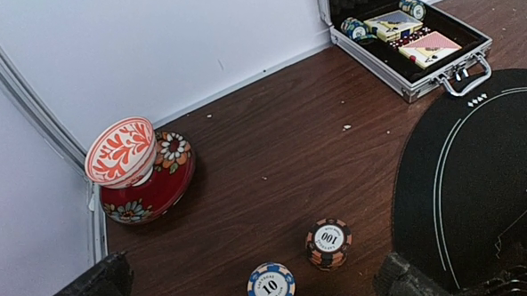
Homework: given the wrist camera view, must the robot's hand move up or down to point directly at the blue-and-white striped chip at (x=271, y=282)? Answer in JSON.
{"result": "down"}
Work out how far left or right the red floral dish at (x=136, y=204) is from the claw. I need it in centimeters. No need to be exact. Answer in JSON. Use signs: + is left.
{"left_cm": 16}
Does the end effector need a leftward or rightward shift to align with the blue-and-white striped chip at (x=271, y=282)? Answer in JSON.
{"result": "right"}
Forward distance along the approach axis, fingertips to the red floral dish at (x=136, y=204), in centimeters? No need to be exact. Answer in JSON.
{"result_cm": 23}
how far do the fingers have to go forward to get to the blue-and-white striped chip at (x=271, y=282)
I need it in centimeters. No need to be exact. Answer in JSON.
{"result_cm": 9}
